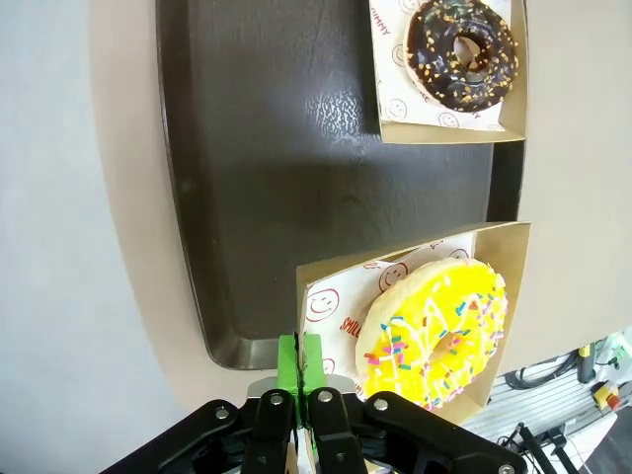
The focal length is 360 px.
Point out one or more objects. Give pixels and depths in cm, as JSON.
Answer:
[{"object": "yellow donut", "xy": [434, 331], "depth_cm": 15.4}, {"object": "cardboard box", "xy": [514, 259], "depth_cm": 16.9}, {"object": "dark tray", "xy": [267, 148], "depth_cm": 26.7}, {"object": "chocolate donut", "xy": [463, 51], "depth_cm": 22.3}]

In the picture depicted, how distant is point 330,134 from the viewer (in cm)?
26.7

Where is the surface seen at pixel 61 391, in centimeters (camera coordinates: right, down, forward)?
(-75.3, 44.6, 80.4)

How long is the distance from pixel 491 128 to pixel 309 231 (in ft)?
0.579

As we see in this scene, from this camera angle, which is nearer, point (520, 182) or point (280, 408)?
point (280, 408)

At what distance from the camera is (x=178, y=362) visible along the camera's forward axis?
1.130ft

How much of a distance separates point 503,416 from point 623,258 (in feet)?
1.653

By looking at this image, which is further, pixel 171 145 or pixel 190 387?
pixel 190 387

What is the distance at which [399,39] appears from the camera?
0.236 metres

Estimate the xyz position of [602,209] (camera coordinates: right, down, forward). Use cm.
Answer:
(34.5, -3.8, 32.8)

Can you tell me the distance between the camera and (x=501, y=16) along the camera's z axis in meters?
0.217

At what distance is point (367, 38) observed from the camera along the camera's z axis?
23.9 cm

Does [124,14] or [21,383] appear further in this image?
[21,383]

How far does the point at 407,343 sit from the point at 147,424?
3.113 ft

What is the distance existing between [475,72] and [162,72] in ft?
0.726

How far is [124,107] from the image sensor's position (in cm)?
24.2

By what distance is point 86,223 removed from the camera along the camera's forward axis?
305mm

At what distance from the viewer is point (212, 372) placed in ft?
1.157
